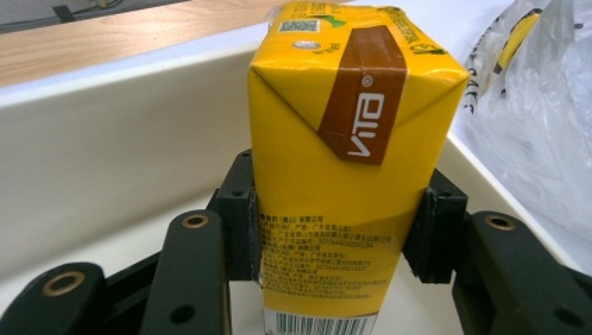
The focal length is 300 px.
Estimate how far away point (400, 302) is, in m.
0.16
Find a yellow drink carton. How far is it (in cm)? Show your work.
Position in the image: (342, 159)
Endpoints: (253, 168), (434, 168)
Apparent span = 434 - 253 = 181 px
True span ≈ 4.4 cm
Depth = focal length * true span / apparent span = 300 * 4.4 / 181 = 7.3 cm
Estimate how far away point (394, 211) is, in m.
0.08
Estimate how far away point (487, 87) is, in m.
0.24
